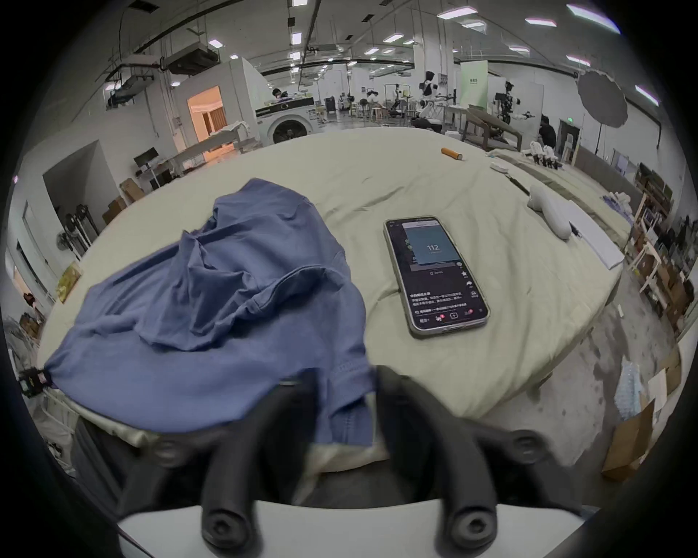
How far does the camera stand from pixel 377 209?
283 millimetres

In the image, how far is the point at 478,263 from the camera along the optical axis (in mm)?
191

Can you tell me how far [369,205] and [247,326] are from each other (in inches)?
9.39

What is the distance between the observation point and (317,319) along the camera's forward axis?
0.432 ft

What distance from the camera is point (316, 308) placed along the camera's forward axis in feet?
0.448

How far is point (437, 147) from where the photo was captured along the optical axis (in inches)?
21.85

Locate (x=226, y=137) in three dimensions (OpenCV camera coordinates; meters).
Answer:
(-1.163, -1.343, 1.420)

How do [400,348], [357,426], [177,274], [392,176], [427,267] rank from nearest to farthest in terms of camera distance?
[357,426], [400,348], [427,267], [177,274], [392,176]

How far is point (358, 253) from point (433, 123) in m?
5.119

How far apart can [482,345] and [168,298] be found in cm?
32.1

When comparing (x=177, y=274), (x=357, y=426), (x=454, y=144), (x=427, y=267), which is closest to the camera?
(x=357, y=426)

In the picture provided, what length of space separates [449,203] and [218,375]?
34.6 cm

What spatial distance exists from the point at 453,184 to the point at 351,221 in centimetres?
23.2

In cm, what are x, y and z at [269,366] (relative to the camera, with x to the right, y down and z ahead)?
(-4.9, 5.3, 11.3)

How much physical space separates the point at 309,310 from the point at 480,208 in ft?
0.977

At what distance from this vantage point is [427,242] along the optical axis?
21.4 centimetres

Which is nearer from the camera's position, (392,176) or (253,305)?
(253,305)

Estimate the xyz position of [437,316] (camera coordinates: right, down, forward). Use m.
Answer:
(0.071, 0.030, 0.156)

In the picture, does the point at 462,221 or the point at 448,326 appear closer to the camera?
the point at 448,326

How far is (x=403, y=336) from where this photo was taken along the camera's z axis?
0.157 m

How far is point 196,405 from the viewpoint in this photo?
9.8 centimetres

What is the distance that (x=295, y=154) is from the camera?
1.913ft

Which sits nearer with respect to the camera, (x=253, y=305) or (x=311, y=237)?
(x=253, y=305)
